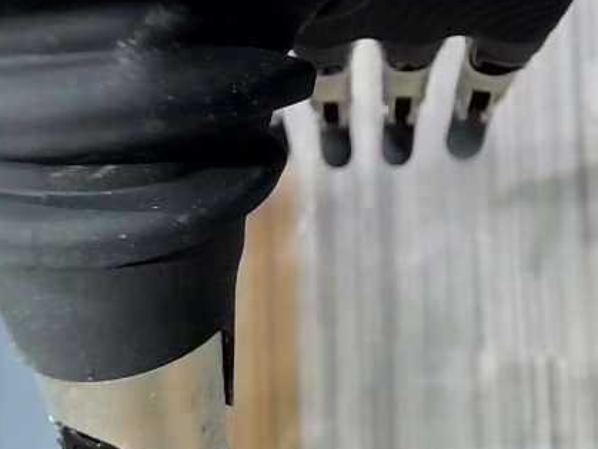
Q1. How far from the camera would you say pixel (450,9) is? Report lengths in meters.
A1. Roughly 0.084 metres.

Q2. Estimate the true distance between pixel (426,352) and pixel (414,3). Report lengths in meters.
A2. Roughly 0.591 metres.

Q3. Compared with pixel (249,79), is pixel (426,352) closer to the camera?
A3. No.

Q4. From the camera, how far is pixel (414,3)? Report lengths in meters.
A4. Roughly 0.083 metres.

Q5. How far from pixel (249,79) is pixel (50,153)? Report lengths in meters.
A5. Roughly 0.025 metres.

